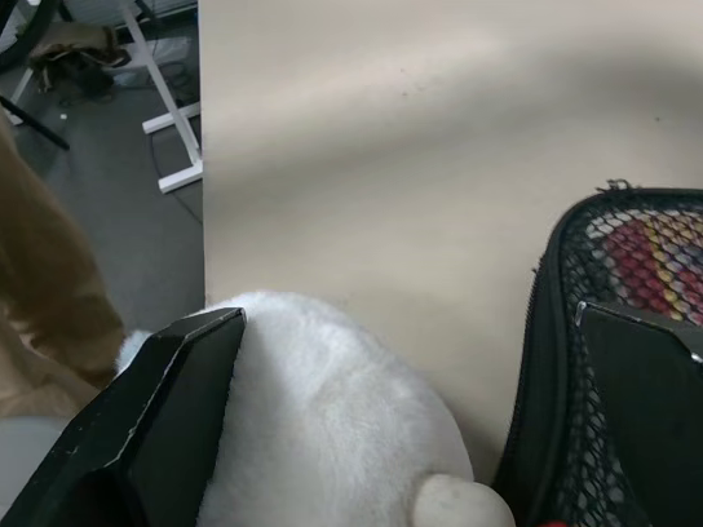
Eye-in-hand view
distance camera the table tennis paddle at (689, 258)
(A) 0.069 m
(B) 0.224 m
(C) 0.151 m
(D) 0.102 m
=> (C)
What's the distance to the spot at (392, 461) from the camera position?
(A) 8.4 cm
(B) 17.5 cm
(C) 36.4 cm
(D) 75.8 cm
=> (A)
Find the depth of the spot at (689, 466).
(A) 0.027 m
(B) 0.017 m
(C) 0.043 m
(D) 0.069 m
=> (D)
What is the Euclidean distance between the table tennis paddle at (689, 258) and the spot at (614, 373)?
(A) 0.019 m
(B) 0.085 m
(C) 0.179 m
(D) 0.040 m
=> (B)
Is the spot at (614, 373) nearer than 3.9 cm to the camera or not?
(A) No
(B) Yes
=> (A)
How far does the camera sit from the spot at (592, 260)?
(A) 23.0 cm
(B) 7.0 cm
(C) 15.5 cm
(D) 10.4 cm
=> (C)
